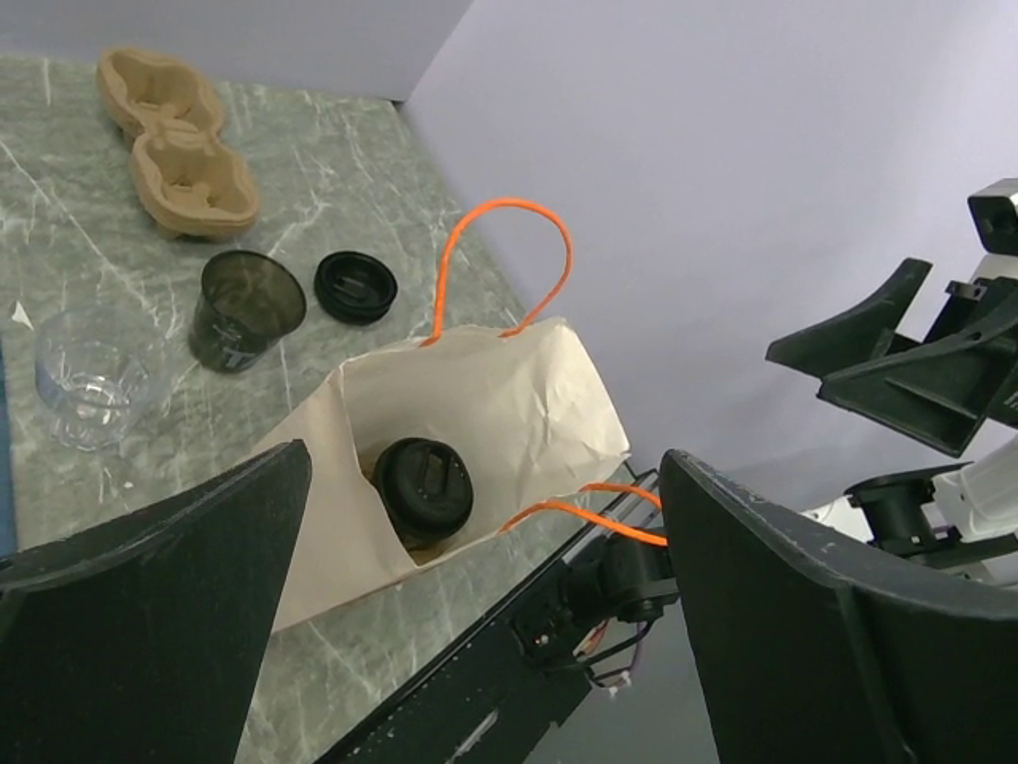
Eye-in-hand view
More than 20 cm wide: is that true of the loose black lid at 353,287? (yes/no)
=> No.
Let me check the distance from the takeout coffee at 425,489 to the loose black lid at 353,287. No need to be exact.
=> 31 cm.
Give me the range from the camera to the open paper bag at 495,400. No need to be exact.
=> 52 cm.
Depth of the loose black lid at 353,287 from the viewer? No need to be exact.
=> 72 cm.
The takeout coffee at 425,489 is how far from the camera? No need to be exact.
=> 50 cm.
